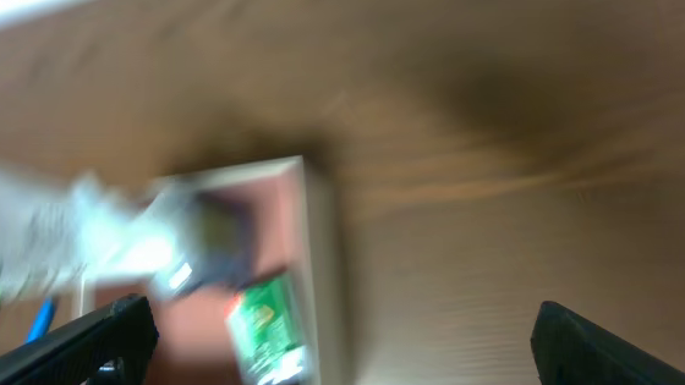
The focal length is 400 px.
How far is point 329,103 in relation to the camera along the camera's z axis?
1.276 feet

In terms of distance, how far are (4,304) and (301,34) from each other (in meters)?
0.444

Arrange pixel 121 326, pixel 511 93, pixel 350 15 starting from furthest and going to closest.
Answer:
pixel 350 15 → pixel 511 93 → pixel 121 326

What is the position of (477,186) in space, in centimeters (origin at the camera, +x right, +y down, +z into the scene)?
(11.6, -0.5, 34.1)

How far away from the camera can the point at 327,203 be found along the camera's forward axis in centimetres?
33.9

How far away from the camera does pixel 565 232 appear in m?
0.318

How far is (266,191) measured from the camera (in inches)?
15.05

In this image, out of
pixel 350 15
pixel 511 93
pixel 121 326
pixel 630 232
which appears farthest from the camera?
pixel 350 15

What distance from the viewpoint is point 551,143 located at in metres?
0.333

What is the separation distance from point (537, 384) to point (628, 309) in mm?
88

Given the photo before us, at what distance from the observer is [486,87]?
13.99 inches

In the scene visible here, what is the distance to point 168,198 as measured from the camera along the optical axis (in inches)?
11.09

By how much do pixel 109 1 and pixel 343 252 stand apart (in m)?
0.436

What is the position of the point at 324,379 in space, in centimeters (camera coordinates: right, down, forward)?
(-1.2, 12.4, 26.3)

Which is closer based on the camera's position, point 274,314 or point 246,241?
point 274,314

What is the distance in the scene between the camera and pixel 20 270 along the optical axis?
22.5 cm

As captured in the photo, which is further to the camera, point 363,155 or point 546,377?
point 363,155

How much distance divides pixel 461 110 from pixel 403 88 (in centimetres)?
5.8

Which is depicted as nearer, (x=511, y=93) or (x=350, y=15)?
(x=511, y=93)

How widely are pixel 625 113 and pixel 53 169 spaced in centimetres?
58.8

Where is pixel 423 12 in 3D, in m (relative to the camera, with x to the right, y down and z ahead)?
(0.079, -0.175, 0.383)

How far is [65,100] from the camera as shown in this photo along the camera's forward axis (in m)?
0.474

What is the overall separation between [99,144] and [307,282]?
0.334 m
